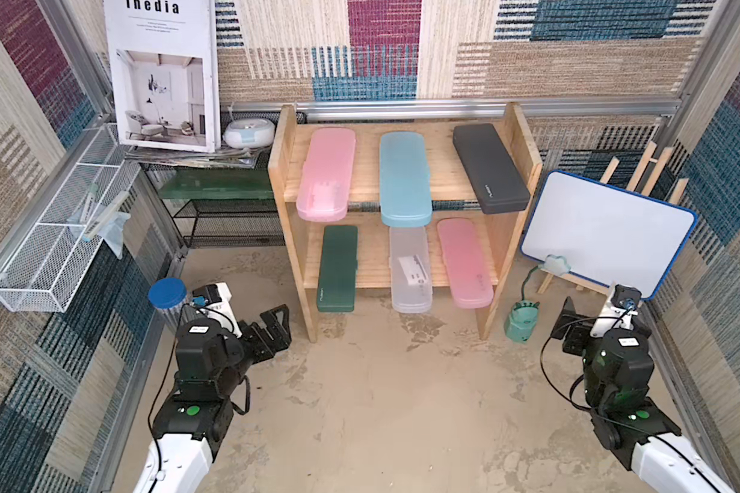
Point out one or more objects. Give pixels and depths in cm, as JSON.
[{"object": "green tray on rack", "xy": [185, 183], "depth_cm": 101.5}, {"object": "black pencil case", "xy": [498, 186], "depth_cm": 66.8}, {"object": "white wire basket", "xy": [45, 273], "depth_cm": 71.9}, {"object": "black wire mesh rack", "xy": [201, 223], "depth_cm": 120.0}]
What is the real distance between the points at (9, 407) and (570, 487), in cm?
94.5
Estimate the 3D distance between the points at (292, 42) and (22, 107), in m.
0.47
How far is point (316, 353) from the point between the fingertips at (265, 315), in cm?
24.0
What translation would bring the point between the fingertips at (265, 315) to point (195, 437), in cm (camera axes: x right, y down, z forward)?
-1.6, 12.5, -26.4
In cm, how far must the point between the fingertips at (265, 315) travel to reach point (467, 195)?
40.2
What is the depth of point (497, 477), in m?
0.85
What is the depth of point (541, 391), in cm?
98.0
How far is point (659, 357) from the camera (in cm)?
103.3
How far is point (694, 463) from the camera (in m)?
0.53
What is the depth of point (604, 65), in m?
0.91
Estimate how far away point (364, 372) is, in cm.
99.2
